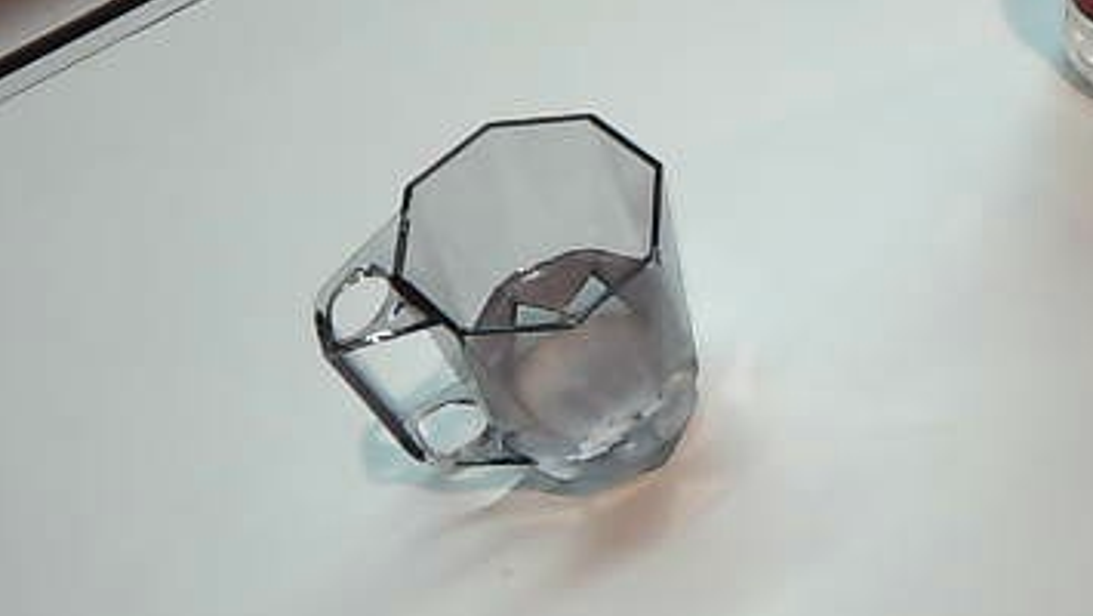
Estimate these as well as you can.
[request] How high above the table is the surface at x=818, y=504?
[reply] 0.0 inches.
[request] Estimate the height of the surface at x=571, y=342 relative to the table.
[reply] 3.8 inches.
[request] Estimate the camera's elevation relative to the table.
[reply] 15.7 inches.
